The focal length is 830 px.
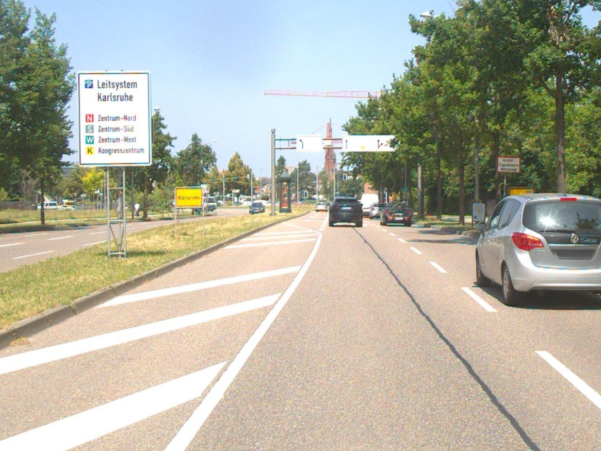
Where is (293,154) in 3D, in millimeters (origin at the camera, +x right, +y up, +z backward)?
(-578, 5723, -70400)

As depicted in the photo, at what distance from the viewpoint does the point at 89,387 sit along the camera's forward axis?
6785 mm

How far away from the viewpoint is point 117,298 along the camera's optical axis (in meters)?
12.5

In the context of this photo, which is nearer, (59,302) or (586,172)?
(59,302)

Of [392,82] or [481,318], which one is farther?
[392,82]

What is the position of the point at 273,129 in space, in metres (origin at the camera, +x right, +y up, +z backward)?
(-2.23, 7.72, -70.35)

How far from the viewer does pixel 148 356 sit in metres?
8.06

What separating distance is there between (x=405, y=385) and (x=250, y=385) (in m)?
1.27

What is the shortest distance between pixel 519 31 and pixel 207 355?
17866 millimetres

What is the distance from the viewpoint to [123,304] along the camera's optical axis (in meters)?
11.7

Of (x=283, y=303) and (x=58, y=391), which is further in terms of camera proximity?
(x=283, y=303)

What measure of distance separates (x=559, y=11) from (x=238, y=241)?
1261 cm

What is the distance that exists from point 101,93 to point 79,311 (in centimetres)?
894

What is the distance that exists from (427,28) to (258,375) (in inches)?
817

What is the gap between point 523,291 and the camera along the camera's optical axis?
11071 millimetres

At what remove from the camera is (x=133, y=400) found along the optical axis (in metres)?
6.40

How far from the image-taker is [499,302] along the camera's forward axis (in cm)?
1192

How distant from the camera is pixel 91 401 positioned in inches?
251

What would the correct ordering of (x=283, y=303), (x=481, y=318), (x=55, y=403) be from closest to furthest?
(x=55, y=403) < (x=481, y=318) < (x=283, y=303)

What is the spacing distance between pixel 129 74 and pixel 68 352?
11.6 m

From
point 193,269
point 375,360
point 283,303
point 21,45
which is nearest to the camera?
point 375,360

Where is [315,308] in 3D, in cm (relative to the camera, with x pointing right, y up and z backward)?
(21, -106, -1128)

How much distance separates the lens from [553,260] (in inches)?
427
